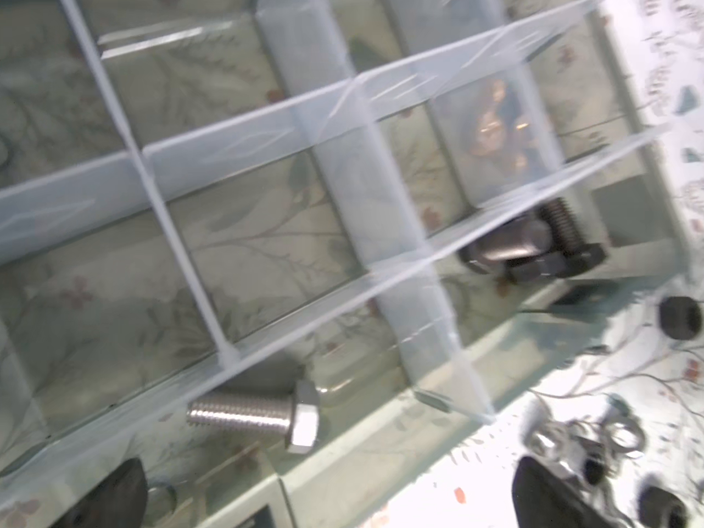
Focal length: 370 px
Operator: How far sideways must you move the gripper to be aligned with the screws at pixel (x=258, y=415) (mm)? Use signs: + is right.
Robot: -27
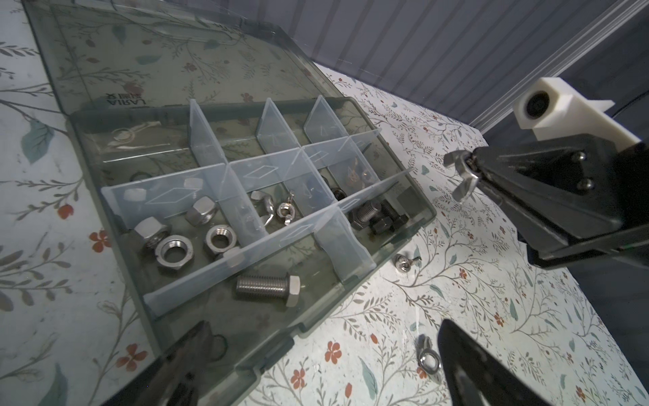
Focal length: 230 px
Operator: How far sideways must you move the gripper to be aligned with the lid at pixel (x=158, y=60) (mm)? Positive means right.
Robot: -190
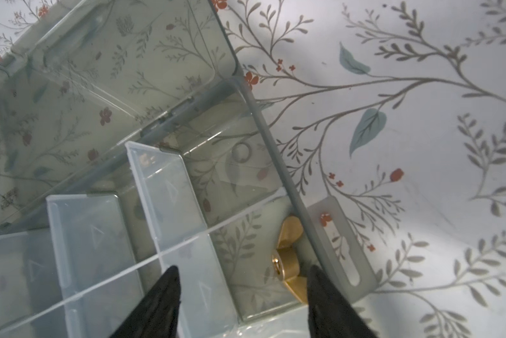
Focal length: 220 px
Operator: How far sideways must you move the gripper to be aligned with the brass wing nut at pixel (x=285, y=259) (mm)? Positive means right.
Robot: 24
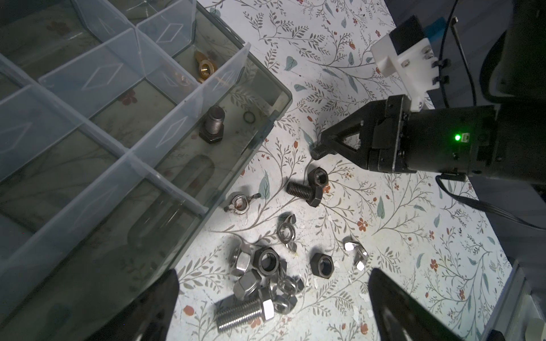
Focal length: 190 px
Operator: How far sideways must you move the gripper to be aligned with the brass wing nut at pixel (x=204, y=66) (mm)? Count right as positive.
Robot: -77
